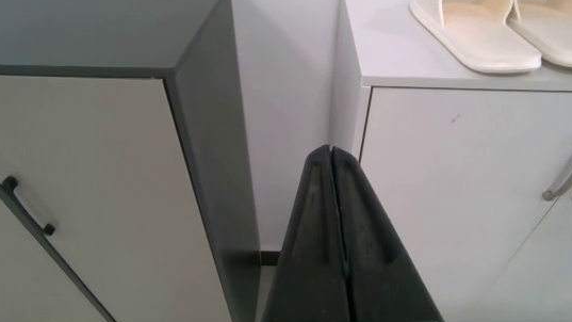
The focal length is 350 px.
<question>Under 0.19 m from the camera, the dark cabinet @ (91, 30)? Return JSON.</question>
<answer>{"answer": false}</answer>
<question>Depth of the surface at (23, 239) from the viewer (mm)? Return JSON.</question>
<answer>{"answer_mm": 442}</answer>
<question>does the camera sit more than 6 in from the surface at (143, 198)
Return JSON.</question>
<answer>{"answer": true}</answer>
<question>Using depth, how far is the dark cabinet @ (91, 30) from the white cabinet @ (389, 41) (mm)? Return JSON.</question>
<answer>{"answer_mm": 275}</answer>
